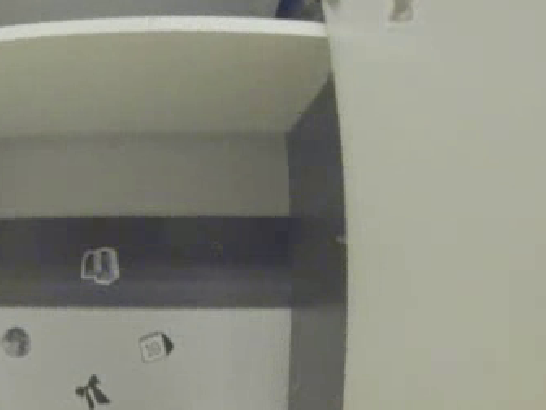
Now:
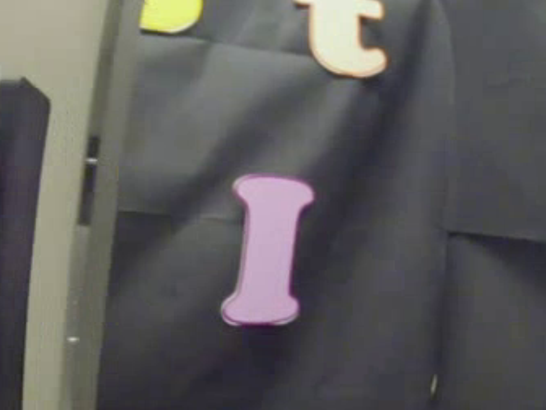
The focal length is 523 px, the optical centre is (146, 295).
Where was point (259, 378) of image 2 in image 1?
out of view
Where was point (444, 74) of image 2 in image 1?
out of view
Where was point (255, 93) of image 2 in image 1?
hidden
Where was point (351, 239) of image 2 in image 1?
hidden
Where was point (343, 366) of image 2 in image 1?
out of view
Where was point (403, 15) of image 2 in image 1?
hidden
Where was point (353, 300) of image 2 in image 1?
hidden
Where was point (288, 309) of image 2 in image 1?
hidden
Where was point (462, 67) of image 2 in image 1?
out of view
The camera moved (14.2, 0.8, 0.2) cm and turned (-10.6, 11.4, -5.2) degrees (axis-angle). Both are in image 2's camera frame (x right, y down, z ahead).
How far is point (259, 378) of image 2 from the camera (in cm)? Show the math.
Match in image 1: out of view, so can't triangulate
Depth by eye ≈ 115.6 cm
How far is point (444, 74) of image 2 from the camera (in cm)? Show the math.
Match in image 1: out of view, so can't triangulate
Depth by eye ≈ 97.2 cm
